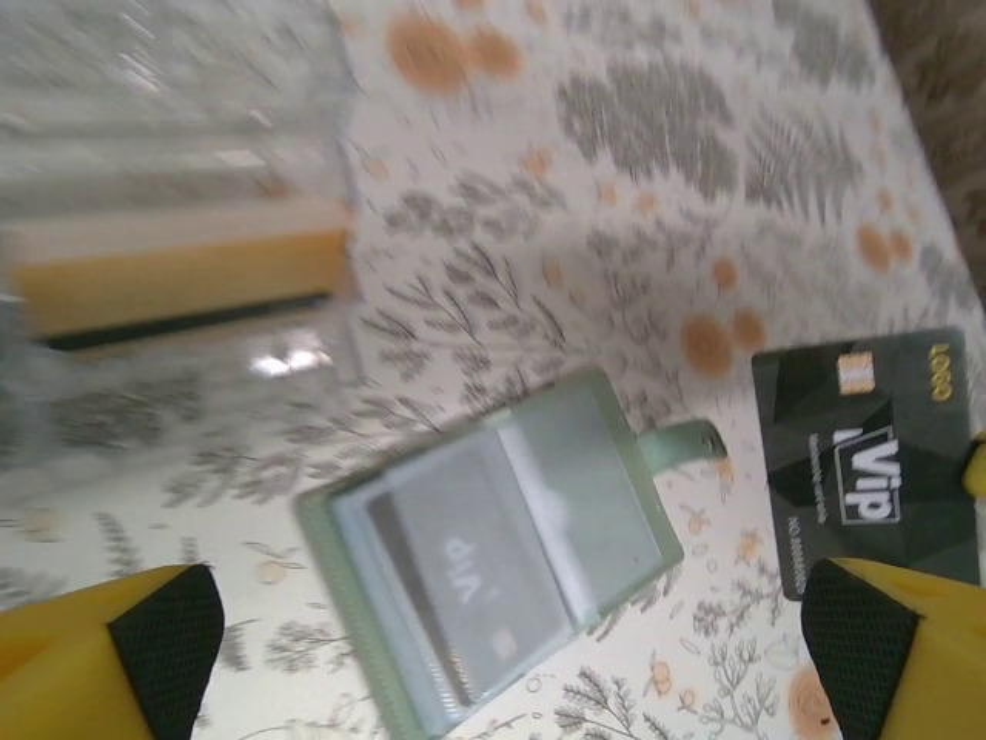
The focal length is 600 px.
Along the approach vector, what's the offset from the TCP to the black card near 860,463? Report lengths in inches.
Answer: Approx. 3.0 inches.
what sideways move puts the gripper in line with the black card near 860,463? Report lengths in inches.
Answer: 4.1 inches to the right.
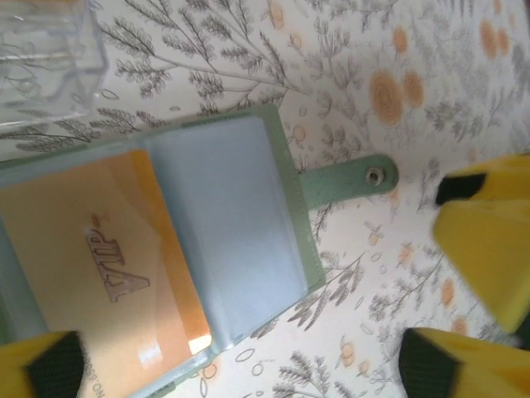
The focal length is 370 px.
Along the approach vector, what's the offset from the TCP to the snap strap near 352,179? Report lengths in inches.
Answer: Approx. 5.5 inches.
what sideways move puts the gripper in line with the snap strap near 352,179? Report lengths in inches.
Answer: 2.8 inches to the right.
